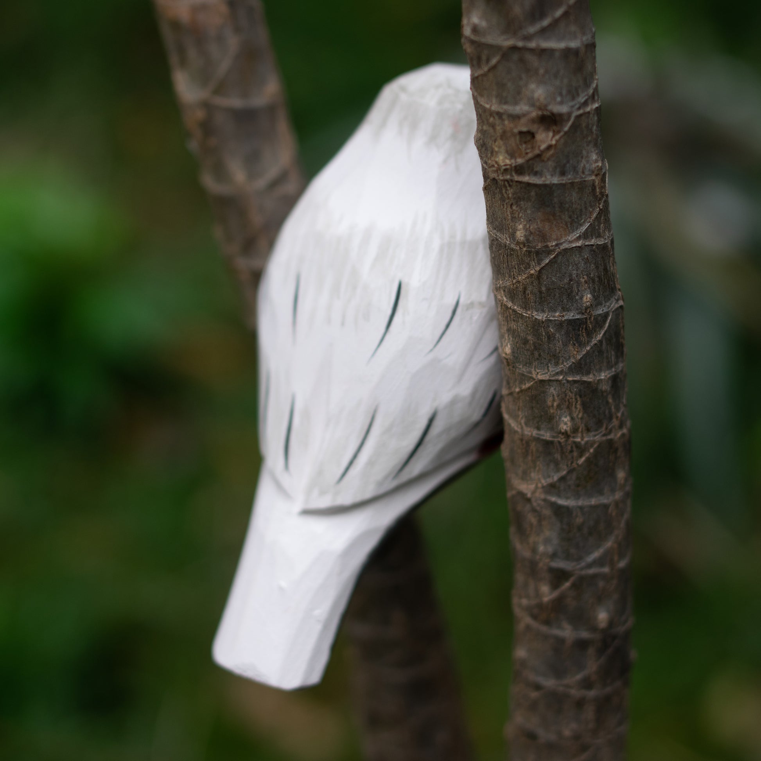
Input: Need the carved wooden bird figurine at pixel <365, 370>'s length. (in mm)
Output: Estimated 110 mm.
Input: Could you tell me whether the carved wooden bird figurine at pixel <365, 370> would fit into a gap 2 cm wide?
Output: No
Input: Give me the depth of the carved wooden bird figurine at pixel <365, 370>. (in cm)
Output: It's roughly 22.6 cm from the lens.
